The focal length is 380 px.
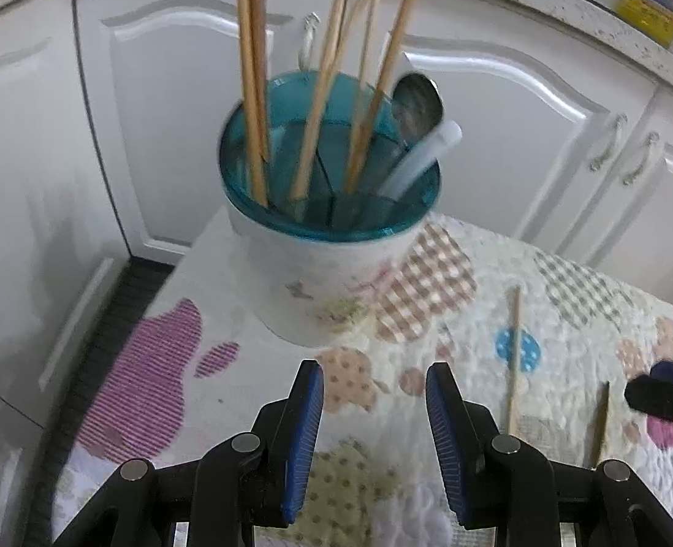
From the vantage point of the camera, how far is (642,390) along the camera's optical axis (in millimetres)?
123

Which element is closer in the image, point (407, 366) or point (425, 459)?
point (425, 459)

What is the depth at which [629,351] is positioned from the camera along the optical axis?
280 millimetres

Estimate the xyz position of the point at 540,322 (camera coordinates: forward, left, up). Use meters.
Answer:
(0.290, -0.174, -0.042)

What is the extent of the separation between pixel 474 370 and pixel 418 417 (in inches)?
2.32

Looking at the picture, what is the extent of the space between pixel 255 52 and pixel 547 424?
1.013 ft

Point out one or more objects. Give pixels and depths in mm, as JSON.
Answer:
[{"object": "quilted patchwork cloth", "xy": [561, 313], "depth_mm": 299}]

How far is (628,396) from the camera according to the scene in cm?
12.9

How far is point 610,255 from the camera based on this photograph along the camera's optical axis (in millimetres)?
581

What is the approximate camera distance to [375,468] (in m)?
0.20

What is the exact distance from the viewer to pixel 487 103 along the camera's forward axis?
44.0 centimetres

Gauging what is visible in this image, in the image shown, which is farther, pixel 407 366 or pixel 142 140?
pixel 142 140

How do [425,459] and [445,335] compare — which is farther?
[445,335]

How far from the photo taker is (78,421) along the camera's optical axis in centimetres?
60.2

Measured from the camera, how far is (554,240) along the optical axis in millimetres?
591

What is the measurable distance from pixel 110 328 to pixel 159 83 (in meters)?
0.54

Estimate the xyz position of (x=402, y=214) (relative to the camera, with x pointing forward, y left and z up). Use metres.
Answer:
(0.186, -0.033, 0.030)

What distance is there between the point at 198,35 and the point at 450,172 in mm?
425
